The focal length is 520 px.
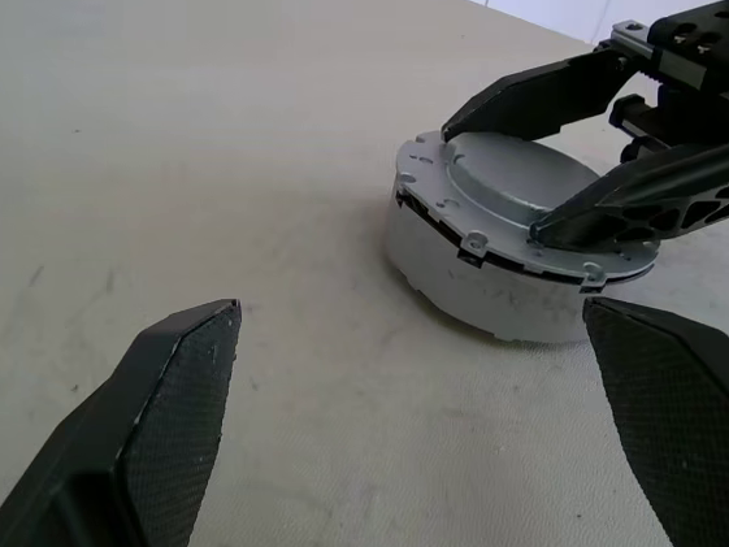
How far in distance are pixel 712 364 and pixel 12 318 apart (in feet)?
0.57

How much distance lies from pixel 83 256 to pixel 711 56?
0.694ft

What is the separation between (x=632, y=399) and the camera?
0.09m

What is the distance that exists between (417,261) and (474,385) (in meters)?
0.04

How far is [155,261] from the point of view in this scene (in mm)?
179

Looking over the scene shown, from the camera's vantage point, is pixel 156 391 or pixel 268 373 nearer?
pixel 156 391

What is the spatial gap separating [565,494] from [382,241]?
116 mm

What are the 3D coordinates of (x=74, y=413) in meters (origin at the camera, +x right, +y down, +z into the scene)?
(-0.036, 0.018, 0.063)

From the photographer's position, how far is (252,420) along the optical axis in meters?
0.14

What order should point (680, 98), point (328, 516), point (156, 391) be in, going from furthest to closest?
1. point (680, 98)
2. point (328, 516)
3. point (156, 391)

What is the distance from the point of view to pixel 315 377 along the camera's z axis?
0.500 ft

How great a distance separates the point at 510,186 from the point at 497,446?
8.0cm

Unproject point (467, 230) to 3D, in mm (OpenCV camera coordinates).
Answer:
(31, -13, 153)

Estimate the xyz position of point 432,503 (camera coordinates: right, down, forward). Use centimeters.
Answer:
(1.7, 5.8, 12.8)

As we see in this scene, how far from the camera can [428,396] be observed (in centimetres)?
15.4

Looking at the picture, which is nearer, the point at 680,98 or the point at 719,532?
the point at 719,532

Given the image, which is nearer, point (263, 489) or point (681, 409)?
point (681, 409)

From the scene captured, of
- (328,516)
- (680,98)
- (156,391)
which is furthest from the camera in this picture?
(680,98)

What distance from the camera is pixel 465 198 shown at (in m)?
0.17

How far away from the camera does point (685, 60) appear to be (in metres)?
0.16

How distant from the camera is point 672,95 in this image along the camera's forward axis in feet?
0.56

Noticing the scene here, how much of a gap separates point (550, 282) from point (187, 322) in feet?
0.36

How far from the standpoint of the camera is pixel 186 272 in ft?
0.58
